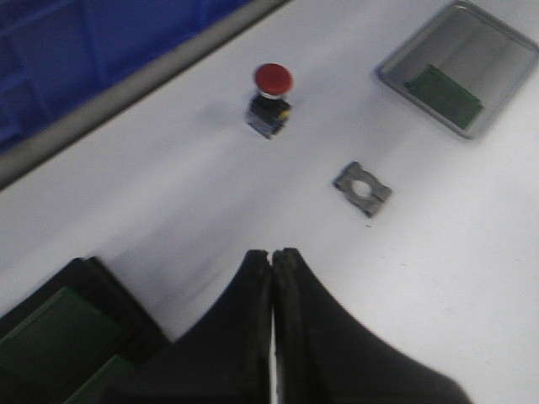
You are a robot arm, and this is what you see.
Input: Could you tell me whether the grey clamp block would fit into a gap 8 centimetres wide? Write 1 for yes and 0 for no.
Output: 1
Input: Depth reading at the grey clamp block, in cm? Round it.
Output: 43 centimetres
